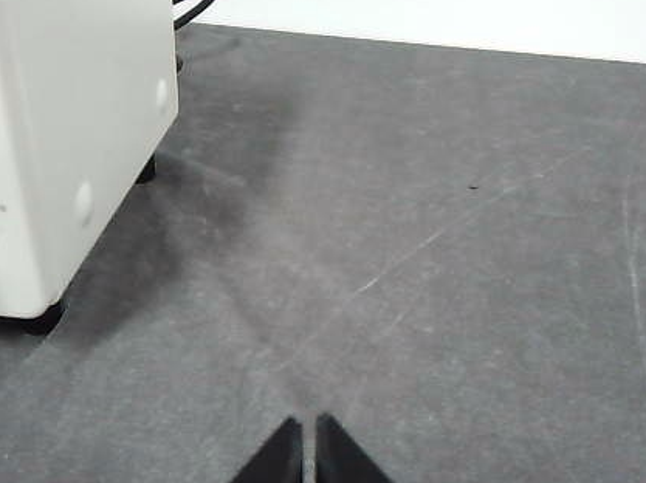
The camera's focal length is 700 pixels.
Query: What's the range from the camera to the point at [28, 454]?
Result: 24.8 cm
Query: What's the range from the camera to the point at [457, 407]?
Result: 28.4 cm
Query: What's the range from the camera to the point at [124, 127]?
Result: 33.4 cm
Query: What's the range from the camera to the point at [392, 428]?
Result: 27.2 cm
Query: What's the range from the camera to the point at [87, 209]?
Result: 29.6 cm
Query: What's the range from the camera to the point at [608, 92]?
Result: 60.7 cm
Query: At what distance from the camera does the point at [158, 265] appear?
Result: 35.0 cm
